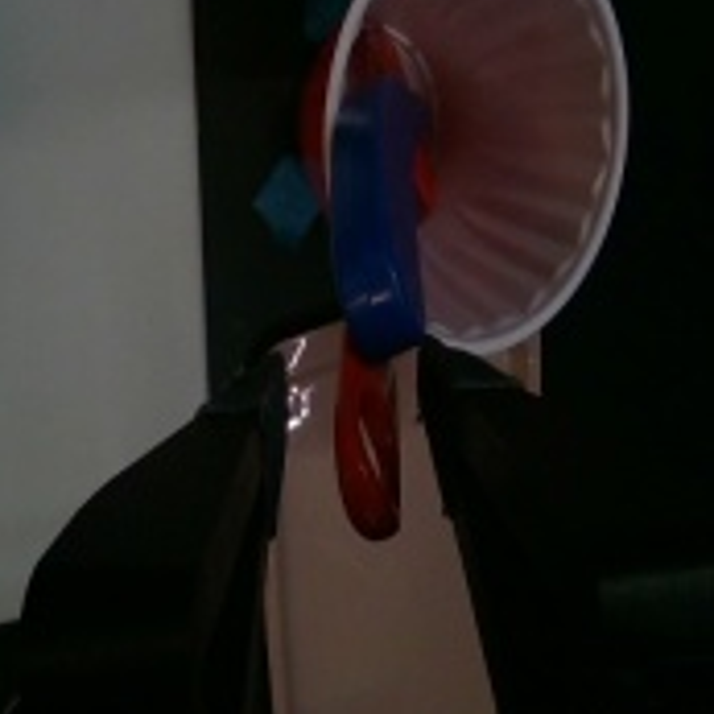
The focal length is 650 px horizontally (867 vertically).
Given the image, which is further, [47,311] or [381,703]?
[381,703]

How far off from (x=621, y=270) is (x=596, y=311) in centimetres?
2.2

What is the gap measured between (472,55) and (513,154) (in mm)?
36

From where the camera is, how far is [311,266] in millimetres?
298

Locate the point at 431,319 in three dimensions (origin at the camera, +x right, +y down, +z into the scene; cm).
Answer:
(2.6, -1.0, 23.4)

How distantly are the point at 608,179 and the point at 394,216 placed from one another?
8.6 cm

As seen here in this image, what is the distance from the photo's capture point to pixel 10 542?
271mm

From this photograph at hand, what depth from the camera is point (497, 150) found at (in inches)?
10.41

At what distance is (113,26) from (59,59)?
0.023 meters

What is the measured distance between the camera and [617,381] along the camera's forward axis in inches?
14.95

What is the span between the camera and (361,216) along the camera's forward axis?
0.558 ft

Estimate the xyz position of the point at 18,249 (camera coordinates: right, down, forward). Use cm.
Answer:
(-13.6, -3.2, 24.9)

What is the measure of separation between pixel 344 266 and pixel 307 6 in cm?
14.6

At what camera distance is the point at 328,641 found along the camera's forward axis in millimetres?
341

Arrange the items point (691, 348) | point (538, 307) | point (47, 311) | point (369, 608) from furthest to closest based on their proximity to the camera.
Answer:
point (691, 348)
point (369, 608)
point (47, 311)
point (538, 307)

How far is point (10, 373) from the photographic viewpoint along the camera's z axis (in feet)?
0.845

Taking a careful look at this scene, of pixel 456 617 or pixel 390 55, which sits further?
pixel 456 617

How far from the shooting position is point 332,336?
1.003ft

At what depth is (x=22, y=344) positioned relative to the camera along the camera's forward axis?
0.842 feet

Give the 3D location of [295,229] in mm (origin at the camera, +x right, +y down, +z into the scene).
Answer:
(-28, -44, 291)

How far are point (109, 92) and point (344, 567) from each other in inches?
8.02

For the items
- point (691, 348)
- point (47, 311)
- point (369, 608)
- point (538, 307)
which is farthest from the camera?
point (691, 348)

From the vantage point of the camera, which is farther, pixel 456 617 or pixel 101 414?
pixel 456 617
